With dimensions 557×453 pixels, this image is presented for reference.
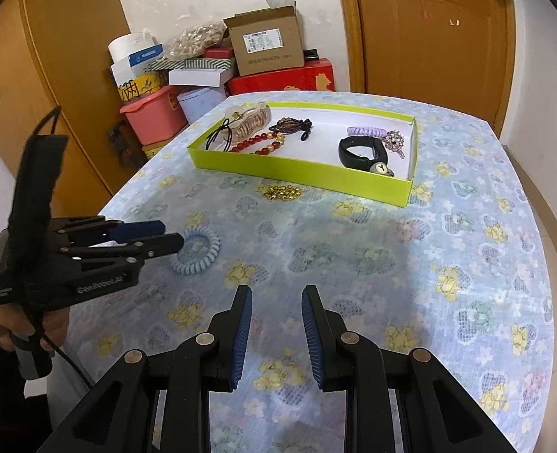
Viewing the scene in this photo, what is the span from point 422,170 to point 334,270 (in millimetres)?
170

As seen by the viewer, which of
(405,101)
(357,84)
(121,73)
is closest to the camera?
(405,101)

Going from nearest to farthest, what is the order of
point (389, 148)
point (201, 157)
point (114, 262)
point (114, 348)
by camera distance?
point (114, 262)
point (114, 348)
point (389, 148)
point (201, 157)

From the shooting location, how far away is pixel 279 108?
13.88 inches

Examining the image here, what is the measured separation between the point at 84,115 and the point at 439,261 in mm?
1034

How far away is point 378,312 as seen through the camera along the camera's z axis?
151mm

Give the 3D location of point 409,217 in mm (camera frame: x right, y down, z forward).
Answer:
(121, -9, 198)

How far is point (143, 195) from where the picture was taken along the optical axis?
0.30m

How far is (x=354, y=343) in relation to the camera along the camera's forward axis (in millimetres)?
72

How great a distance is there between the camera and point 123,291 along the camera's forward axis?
0.20 metres

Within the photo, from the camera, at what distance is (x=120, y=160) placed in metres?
0.80

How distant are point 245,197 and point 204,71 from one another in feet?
2.28

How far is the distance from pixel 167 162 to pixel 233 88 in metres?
0.61

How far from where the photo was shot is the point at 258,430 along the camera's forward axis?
110mm

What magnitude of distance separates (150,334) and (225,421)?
9.5cm

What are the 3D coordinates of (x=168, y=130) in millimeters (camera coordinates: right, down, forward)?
(-441, -389, 841)

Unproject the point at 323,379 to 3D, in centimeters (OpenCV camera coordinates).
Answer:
(1.4, 4.7, 6.2)

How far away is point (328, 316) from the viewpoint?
3.60 inches

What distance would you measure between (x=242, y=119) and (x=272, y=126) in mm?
46

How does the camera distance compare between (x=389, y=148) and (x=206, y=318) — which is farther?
(x=389, y=148)

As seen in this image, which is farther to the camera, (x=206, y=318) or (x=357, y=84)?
(x=357, y=84)

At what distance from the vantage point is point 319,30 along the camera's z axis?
28.41 inches

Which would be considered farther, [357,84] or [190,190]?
[357,84]
